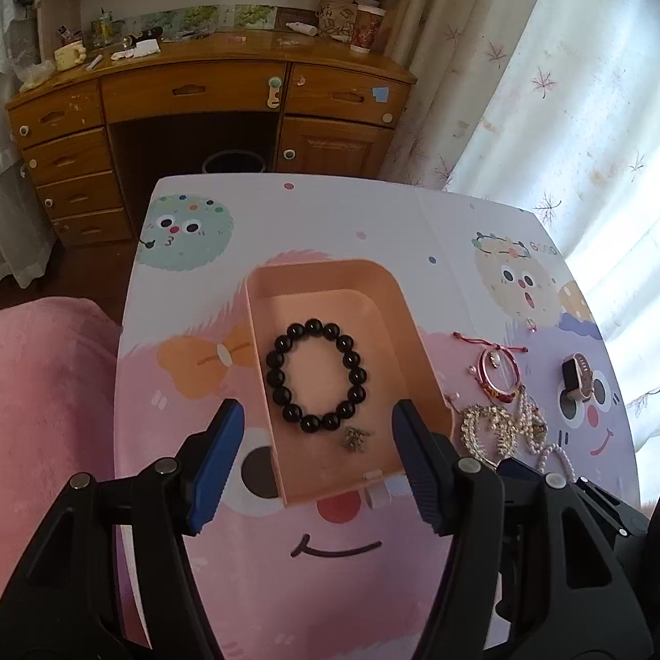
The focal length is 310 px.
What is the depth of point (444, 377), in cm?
28.0
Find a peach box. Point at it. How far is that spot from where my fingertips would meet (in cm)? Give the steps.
Where the fingertips would meet: at (319, 398), depth ≈ 13.1 cm
Peach box: at (357, 294), depth ≈ 30.3 cm
Forward = object depth - fingertip depth = 30.3 - 13.1 = 17.2 cm
Right of the fingertips ≈ 3.7 cm
Down from the fingertips ≈ -5.7 cm
Distance = sqrt(forward^2 + right^2 + down^2) = sqrt(17.2^2 + 3.7^2 + (-5.7)^2) = 18.5 cm
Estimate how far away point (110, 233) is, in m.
0.922
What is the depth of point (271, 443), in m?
0.180
